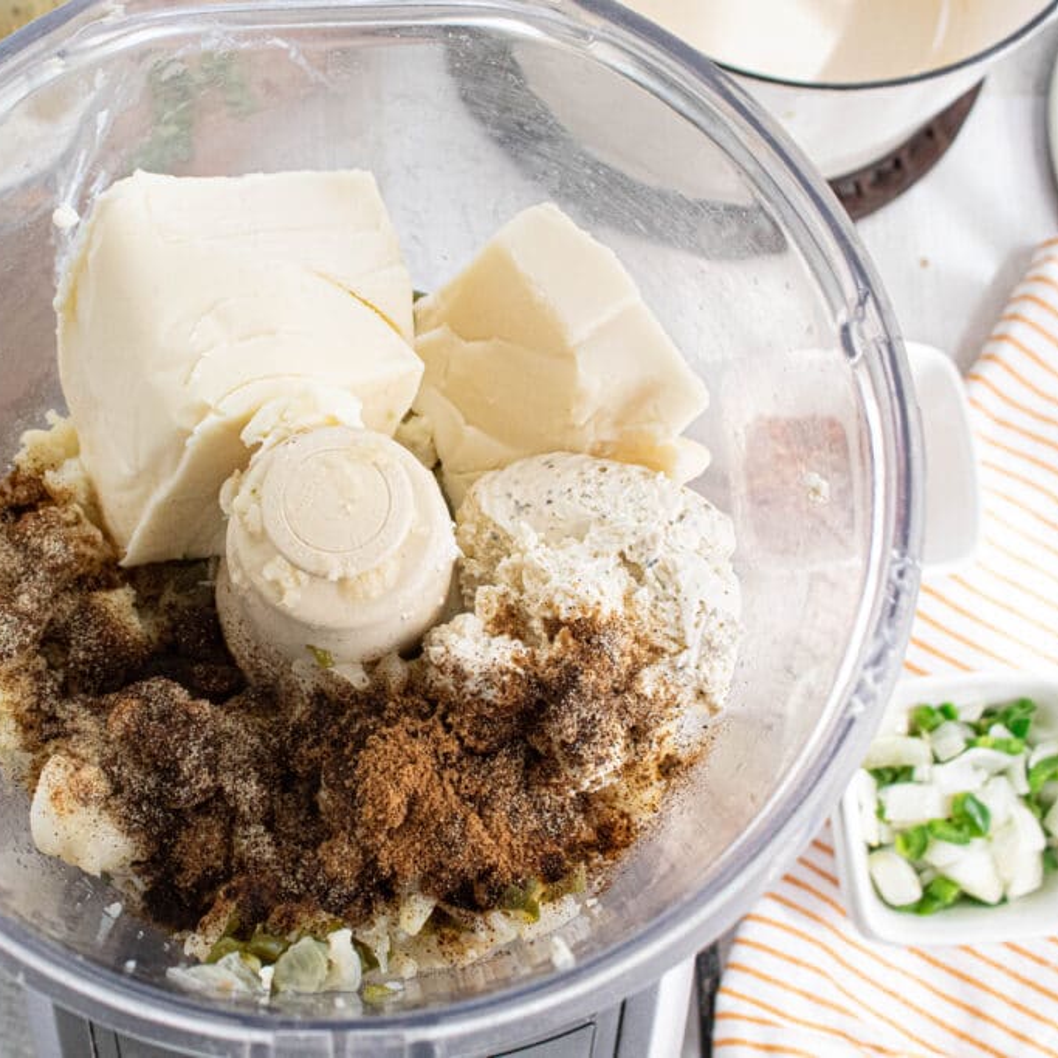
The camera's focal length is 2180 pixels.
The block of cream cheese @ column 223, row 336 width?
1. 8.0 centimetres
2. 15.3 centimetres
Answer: 1.
